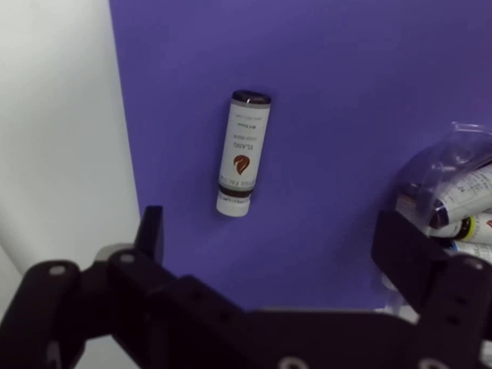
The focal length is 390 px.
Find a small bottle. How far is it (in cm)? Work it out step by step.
Position in the image: (244, 149)
Endpoints: (230, 216), (253, 91)
Size in the image = sqrt((253 - 230)^2 + (216 - 91)^2) = 127 px
Real size: about 8.2 cm
Distance = focal length * real size / size in the image = 390 * 8.2 / 127 = 25.2 cm
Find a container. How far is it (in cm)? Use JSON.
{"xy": [455, 138], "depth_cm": 26.8}
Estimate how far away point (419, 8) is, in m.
0.237
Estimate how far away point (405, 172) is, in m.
0.277
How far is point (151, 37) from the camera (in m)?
0.235
